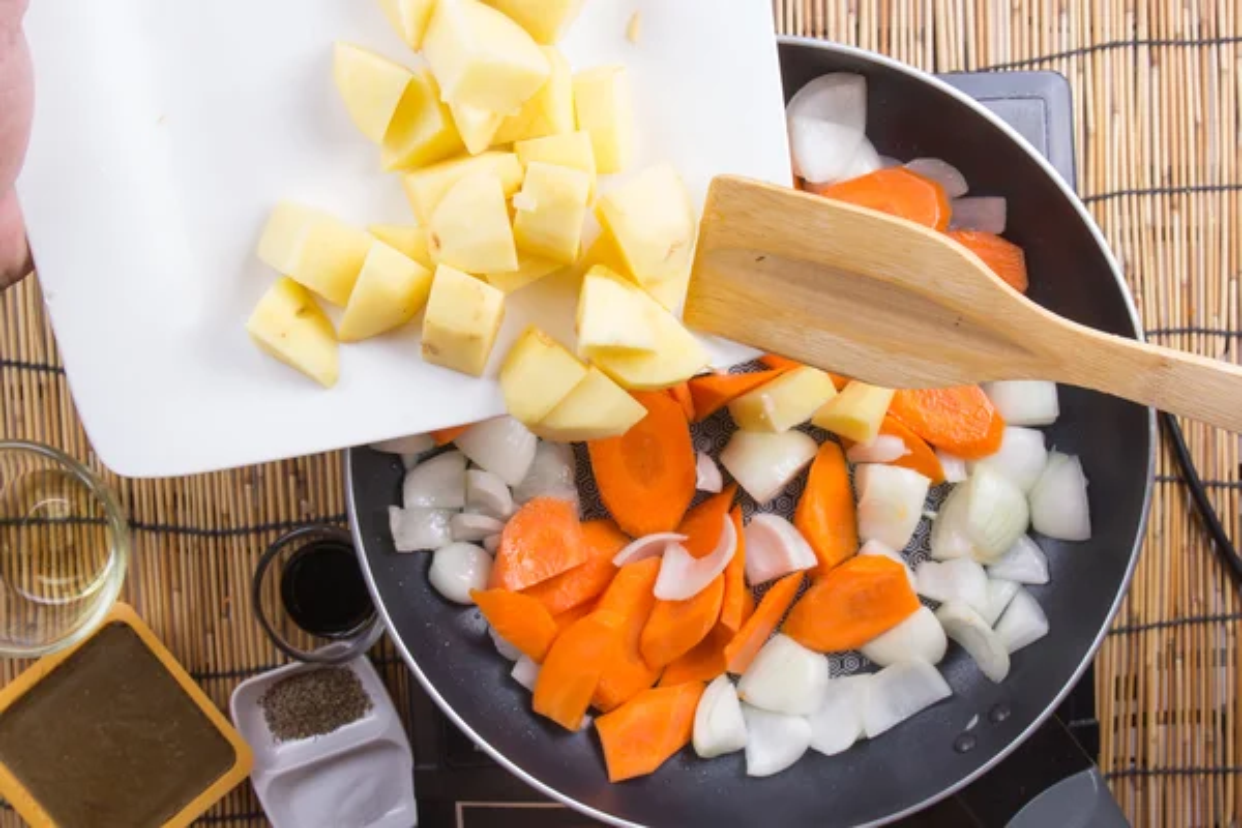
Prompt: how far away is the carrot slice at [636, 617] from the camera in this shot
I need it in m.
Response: ~0.608 meters

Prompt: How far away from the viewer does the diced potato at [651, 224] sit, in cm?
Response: ~52.4 centimeters

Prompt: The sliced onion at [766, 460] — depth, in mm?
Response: ~612 millimeters

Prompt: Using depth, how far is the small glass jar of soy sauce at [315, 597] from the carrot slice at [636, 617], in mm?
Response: ~123 millimeters

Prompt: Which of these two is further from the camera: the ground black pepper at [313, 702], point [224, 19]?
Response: the ground black pepper at [313, 702]

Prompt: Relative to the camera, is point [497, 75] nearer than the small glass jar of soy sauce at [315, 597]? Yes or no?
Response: yes

